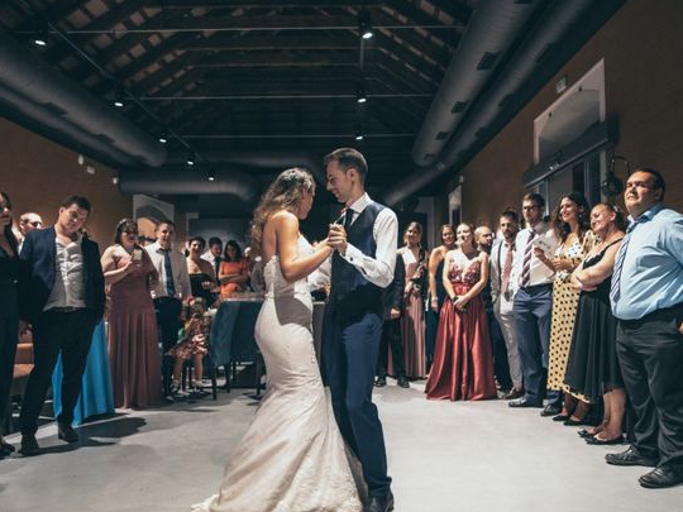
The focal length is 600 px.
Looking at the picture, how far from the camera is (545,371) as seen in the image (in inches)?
196

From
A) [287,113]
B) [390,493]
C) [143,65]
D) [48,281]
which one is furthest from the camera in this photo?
[287,113]

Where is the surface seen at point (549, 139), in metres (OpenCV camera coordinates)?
(2.37, -1.32, 6.86)

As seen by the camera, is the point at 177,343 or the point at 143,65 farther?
the point at 143,65

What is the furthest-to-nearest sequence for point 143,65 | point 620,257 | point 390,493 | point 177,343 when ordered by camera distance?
point 143,65 > point 177,343 > point 620,257 > point 390,493

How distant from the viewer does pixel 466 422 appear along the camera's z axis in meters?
4.30

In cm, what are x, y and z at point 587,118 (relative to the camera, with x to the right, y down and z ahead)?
(256, -143, 627)

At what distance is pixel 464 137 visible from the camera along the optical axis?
9.29 meters

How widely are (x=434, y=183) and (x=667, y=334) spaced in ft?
41.6

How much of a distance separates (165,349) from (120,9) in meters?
4.82

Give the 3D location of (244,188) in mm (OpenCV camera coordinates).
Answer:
(-2071, -1432, 13021)

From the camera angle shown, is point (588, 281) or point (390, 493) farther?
point (588, 281)

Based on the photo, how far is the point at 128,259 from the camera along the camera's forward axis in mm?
4906

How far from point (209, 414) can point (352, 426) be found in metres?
2.64

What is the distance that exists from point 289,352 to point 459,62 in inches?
191

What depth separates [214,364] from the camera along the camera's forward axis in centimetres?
525

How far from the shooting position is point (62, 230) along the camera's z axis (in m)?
3.96

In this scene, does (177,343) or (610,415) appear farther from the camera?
(177,343)

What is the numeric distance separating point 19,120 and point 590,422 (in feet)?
27.8

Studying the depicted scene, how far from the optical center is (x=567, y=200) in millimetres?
4295

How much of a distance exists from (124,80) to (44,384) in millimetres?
7144

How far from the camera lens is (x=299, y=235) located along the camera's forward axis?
2.65m

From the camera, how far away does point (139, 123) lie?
504 inches
